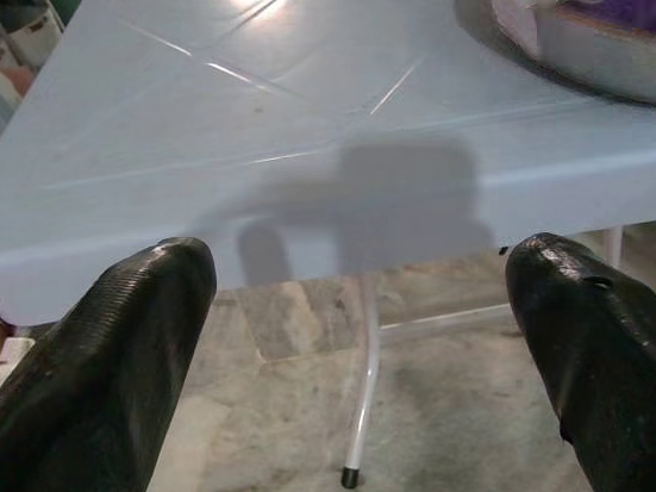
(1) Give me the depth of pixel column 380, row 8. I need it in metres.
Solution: 0.256 metres
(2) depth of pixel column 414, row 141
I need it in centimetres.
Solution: 18.3 centimetres
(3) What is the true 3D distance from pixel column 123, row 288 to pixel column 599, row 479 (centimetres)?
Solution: 7.6 centimetres
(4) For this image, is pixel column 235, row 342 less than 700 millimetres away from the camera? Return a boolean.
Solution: False
